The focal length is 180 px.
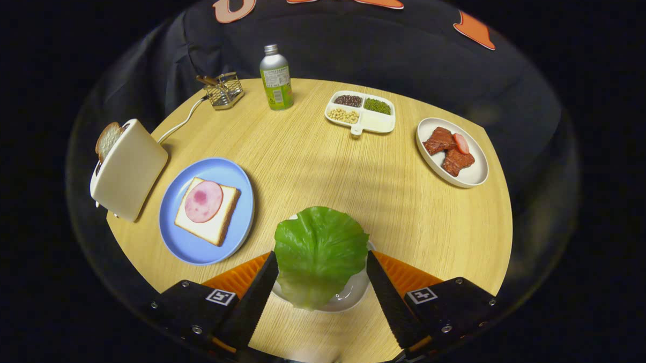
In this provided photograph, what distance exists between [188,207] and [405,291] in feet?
1.036

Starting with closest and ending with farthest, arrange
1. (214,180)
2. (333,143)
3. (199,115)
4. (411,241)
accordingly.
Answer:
(411,241) → (214,180) → (333,143) → (199,115)

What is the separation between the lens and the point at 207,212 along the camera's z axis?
0.229 meters

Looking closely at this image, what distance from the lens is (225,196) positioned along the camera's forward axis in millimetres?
247

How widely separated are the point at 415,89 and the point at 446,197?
0.424 metres

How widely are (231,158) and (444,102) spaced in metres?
0.650

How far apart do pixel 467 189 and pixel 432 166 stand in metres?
0.104

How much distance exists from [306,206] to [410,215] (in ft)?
0.555

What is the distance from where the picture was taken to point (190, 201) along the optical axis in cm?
23.5

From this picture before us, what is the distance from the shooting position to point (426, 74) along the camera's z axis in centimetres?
36.6

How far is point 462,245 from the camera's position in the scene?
0.218m

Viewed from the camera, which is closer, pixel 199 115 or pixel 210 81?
pixel 210 81

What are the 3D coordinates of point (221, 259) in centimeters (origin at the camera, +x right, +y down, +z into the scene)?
(-14.3, 12.4, 19.3)

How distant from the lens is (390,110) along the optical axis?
0.379m

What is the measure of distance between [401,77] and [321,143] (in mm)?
394

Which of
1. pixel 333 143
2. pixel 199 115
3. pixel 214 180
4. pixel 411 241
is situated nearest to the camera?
pixel 411 241

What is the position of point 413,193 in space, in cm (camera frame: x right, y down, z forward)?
(15.4, 2.2, 27.4)

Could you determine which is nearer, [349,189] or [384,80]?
[349,189]

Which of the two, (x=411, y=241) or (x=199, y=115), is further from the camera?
(x=199, y=115)

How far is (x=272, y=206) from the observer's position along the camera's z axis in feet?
0.880

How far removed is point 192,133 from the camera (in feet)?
1.233

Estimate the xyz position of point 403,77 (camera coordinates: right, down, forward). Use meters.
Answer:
(0.252, -0.378, 0.417)

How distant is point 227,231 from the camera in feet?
0.762
